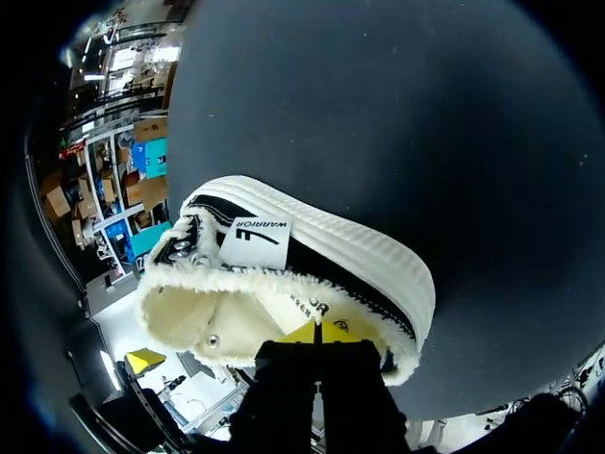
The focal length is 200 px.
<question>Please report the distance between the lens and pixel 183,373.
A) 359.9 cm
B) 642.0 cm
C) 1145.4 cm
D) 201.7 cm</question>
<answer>D)</answer>
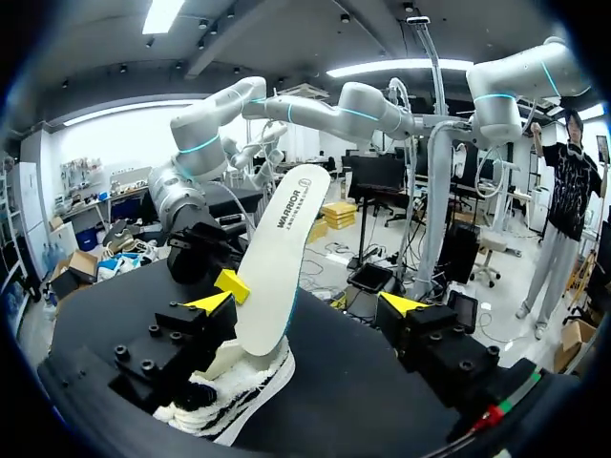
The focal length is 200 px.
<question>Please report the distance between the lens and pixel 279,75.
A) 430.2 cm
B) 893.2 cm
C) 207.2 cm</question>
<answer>A)</answer>
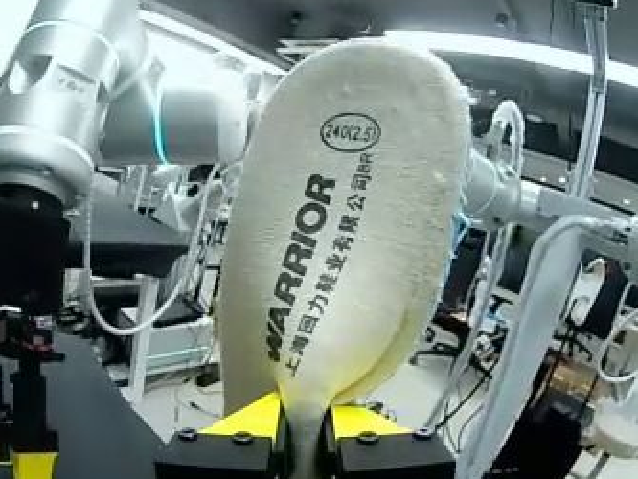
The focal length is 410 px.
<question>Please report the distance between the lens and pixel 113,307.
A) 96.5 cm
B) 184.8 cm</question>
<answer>B)</answer>
